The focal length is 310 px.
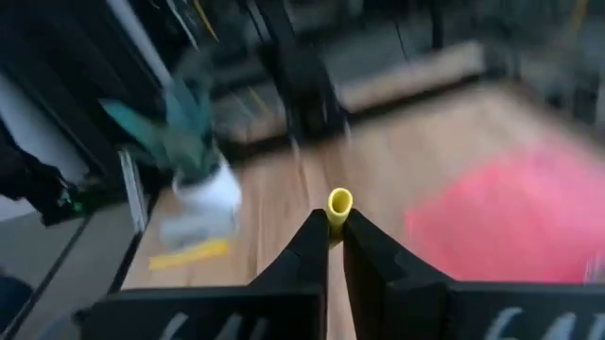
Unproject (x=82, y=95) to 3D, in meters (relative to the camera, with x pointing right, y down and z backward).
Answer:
(-0.377, -0.123, -0.503)

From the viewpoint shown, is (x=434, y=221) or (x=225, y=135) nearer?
(x=434, y=221)

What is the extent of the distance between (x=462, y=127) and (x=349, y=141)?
19.8 cm

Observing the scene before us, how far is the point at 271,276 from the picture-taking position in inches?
2.42

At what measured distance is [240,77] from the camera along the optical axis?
2.925ft

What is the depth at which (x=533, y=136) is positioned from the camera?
0.452 meters

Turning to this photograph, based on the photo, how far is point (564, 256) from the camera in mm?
313

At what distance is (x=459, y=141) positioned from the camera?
493 mm

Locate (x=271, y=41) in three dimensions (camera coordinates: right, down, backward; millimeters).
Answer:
(-65, -226, -534)

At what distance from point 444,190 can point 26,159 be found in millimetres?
765

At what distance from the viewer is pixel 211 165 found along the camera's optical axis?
0.507 m

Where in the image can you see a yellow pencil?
(339,202)

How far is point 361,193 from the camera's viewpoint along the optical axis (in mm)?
471

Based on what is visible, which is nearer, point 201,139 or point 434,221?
point 434,221

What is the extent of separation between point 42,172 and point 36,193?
4.5 centimetres

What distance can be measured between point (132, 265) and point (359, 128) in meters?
0.470

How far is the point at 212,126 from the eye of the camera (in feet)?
1.550

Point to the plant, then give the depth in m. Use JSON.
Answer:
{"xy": [180, 132], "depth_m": 0.410}

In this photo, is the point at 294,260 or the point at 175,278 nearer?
the point at 294,260
